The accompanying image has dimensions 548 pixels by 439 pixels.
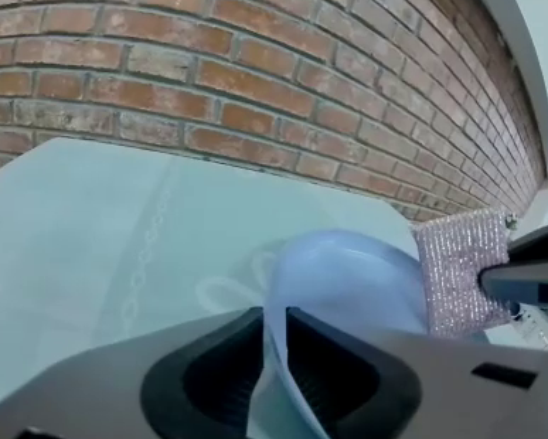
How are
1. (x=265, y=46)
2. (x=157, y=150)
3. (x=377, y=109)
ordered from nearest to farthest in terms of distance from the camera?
(x=265, y=46)
(x=157, y=150)
(x=377, y=109)

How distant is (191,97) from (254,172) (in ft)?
0.602

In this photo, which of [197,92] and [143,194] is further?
[197,92]

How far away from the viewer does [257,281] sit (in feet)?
0.620

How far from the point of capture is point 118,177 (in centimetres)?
24.6

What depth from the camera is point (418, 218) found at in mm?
714

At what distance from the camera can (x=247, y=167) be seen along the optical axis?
16.94 inches

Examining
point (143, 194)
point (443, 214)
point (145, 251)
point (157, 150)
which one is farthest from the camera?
point (443, 214)

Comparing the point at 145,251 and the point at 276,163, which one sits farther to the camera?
the point at 276,163

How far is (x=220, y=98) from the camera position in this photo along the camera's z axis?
339 mm

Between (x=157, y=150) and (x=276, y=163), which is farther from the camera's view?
(x=276, y=163)

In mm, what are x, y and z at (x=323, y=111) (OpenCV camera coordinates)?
(103, -223, 401)

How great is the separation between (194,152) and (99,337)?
0.350 m

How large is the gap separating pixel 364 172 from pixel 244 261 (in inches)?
17.37

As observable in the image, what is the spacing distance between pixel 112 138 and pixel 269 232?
13.38 inches

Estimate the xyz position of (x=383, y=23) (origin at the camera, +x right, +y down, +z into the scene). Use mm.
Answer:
(229, -406, 313)

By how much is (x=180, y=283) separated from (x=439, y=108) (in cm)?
72.0

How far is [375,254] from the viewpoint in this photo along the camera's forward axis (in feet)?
0.821

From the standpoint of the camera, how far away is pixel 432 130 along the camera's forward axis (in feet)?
1.648

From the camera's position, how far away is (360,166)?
1.663 feet

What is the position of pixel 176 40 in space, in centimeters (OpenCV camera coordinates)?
(-16.0, -29.0, 26.3)

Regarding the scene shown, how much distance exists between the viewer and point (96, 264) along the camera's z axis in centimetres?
14.1

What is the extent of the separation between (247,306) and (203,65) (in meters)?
0.369
